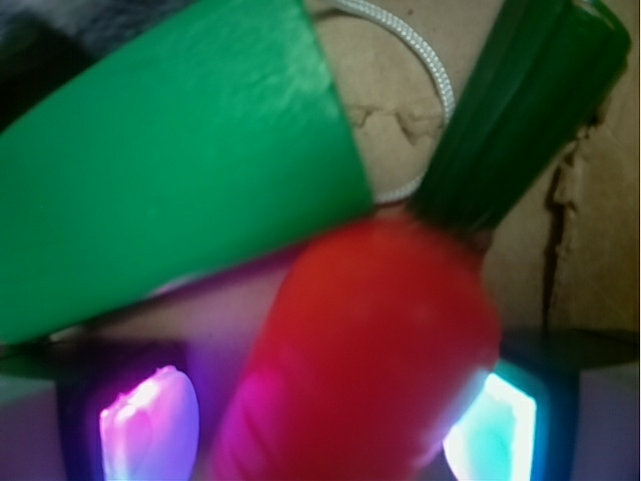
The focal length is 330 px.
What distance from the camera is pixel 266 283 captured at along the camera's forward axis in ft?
0.240

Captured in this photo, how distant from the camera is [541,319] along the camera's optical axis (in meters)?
0.069

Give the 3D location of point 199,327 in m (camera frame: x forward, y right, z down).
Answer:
(0.075, -0.024, 0.019)

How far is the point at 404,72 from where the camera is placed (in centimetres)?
6.2

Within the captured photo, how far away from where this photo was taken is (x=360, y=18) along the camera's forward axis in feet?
0.205

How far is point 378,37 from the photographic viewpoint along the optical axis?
6.2cm

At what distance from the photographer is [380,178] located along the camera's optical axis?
6.5cm

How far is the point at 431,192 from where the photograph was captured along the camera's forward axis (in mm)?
63

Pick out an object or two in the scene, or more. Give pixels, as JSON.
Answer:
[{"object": "carrot", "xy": [372, 341]}, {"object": "green block", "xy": [169, 169]}]

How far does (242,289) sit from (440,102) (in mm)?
56

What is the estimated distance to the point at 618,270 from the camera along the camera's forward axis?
64mm

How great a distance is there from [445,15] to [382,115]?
24 mm

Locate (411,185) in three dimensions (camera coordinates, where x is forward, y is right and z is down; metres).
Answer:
(0.065, 0.021, -0.012)
